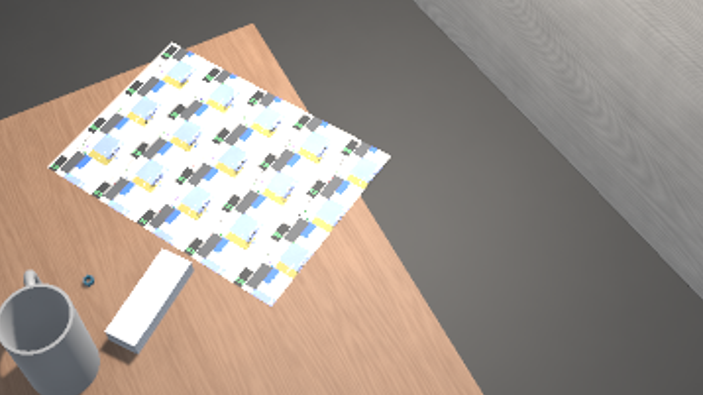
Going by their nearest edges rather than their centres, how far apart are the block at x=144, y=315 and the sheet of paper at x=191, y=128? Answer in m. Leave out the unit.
0.011

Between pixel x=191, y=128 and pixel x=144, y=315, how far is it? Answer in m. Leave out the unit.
0.234

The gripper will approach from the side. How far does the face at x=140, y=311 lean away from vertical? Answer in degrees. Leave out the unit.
89

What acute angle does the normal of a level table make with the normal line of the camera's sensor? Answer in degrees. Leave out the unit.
34

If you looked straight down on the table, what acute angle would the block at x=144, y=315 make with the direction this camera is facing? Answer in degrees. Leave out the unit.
28

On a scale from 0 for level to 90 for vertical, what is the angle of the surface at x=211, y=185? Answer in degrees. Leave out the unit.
0

